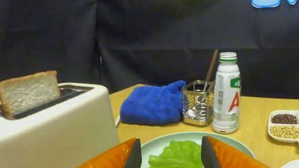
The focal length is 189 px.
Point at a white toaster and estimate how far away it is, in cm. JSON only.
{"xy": [42, 133], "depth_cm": 15.4}
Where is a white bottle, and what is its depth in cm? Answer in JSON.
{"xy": [226, 93], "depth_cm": 37.9}
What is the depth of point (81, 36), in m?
0.985
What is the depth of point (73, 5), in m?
0.914
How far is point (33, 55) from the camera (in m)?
0.742
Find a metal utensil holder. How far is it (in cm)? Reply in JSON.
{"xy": [198, 102], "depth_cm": 45.0}
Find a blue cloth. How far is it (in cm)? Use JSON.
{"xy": [153, 103], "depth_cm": 47.7}
